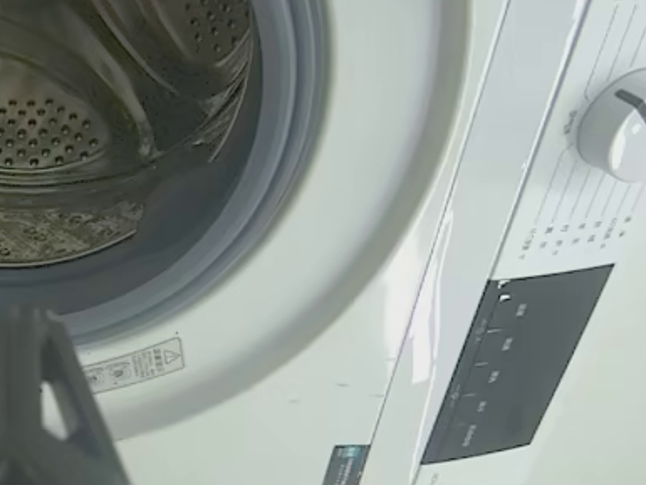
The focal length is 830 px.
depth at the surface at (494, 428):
0.637 m
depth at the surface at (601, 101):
0.513 m
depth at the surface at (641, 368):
0.673 m
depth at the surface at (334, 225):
0.519 m
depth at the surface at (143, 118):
0.798 m
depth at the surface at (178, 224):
0.521 m
